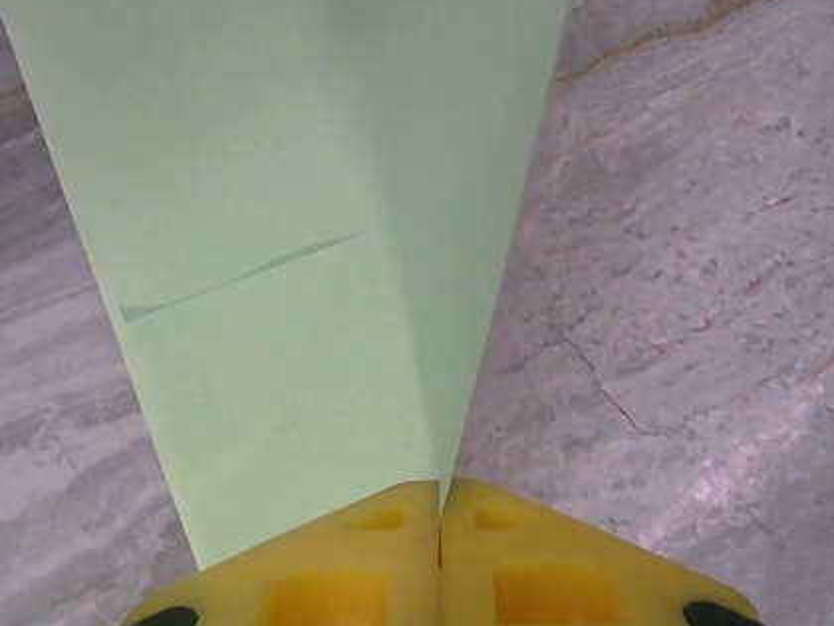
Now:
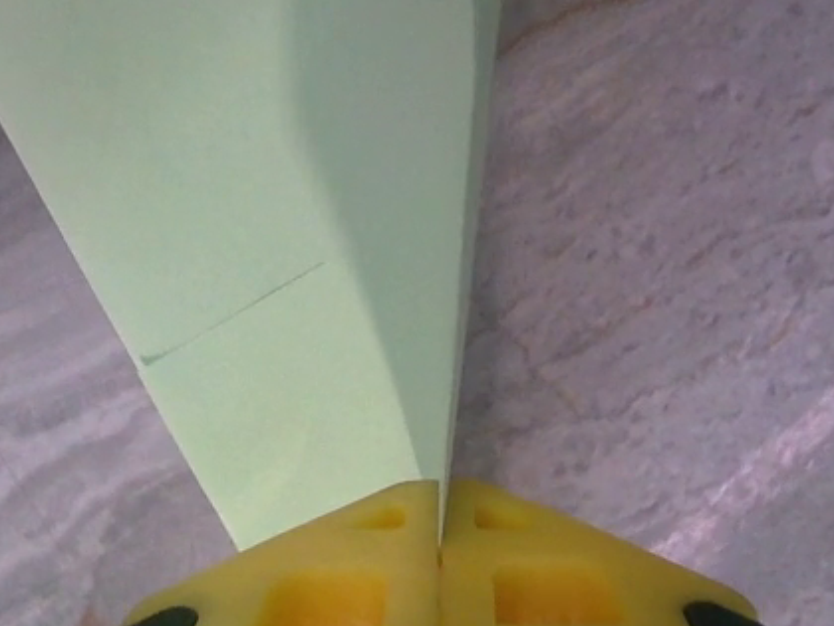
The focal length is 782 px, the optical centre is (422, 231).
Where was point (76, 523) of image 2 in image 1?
[136, 518]
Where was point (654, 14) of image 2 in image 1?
[725, 47]
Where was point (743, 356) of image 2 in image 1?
[794, 381]
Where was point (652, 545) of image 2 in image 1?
[701, 559]
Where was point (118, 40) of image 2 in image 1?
[202, 31]
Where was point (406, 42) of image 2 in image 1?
[489, 56]
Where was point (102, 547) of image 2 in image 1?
[161, 543]
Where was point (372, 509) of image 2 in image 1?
on the gripper
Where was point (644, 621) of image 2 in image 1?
on the gripper
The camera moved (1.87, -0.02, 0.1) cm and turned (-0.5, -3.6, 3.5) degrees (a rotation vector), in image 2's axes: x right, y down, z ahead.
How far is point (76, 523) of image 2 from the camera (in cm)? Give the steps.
Match in image 1: (136, 518)
Lens distortion: small
Without the rotation = (136, 518) rotated by (0.5, 3.6, -3.5) degrees = (209, 520)
Parallax in x = 209 - 76 = 133 px
Pixels from centre = 209 - 422 = -213 px
Depth = (focal length × move right - pixels from centre × move ahead) / parallax = (782 × 1.87 - (-213) × 0.1) / 133 = (1462.34 - (-21.3)) / 133 = 1483.64 / 133 = 11.2 cm
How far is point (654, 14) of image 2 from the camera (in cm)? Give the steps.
Match in image 1: (725, 47)
Lens distortion: small
Without the rotation = (725, 47) rotated by (0.5, 3.6, -3.5) degrees = (771, 15)
Parallax in x = 771 - 654 = 117 px
Pixels from centre = 771 - 422 = 349 px
Depth = (focal length × move right - pixels from centre × move ahead) / parallax = (782 × 1.87 - 349 × 0.1) / 117 = (1462.34 - 34.9) / 117 = 1427.44 / 117 = 12.2 cm
